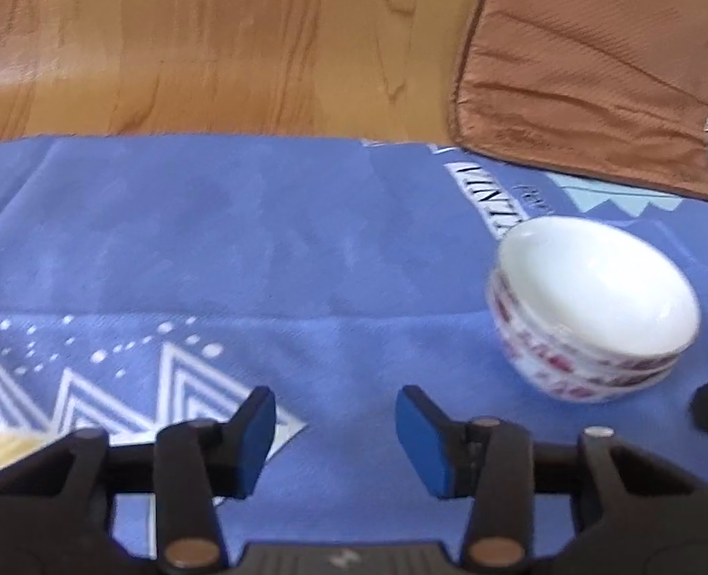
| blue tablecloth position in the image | (x=193, y=247) |
